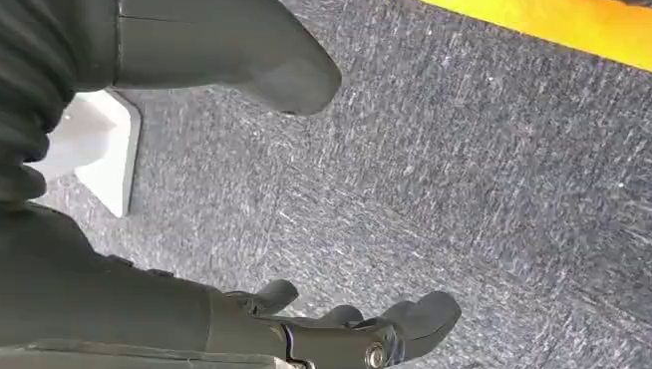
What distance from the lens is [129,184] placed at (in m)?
1.18

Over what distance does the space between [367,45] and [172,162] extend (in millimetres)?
580

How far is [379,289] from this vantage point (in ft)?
2.47

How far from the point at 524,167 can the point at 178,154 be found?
0.76 metres

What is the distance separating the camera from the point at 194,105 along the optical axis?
965 millimetres

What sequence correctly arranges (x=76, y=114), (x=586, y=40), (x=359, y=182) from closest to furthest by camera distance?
(x=586, y=40)
(x=359, y=182)
(x=76, y=114)

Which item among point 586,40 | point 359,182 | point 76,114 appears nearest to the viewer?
point 586,40

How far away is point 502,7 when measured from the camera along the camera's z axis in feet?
1.85

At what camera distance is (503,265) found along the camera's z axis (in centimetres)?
61.5

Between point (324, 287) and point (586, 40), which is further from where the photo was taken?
point (324, 287)

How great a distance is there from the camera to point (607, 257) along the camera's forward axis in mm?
535

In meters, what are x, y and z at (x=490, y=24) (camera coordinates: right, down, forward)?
(0.221, -0.214, 0.574)

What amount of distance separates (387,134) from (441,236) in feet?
0.60

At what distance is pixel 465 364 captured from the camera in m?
0.68

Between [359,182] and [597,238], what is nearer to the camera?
[597,238]

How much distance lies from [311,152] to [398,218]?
20.4cm

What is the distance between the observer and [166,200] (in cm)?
108.3

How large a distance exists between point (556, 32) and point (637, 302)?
357mm

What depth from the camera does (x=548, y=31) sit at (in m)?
0.53

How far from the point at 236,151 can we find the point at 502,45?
0.55 meters

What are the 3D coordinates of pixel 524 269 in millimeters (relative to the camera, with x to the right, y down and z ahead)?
(284, 122, 598)

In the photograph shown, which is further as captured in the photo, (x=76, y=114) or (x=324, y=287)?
(x=76, y=114)

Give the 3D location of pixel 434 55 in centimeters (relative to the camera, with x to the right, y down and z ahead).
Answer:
(15.7, -18.7, 62.6)
